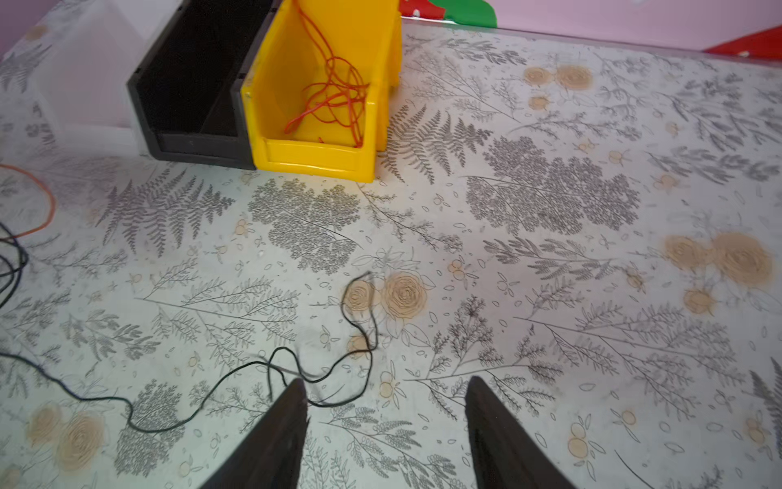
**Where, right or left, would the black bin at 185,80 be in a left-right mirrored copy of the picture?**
right

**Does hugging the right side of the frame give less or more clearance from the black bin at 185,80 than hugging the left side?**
more

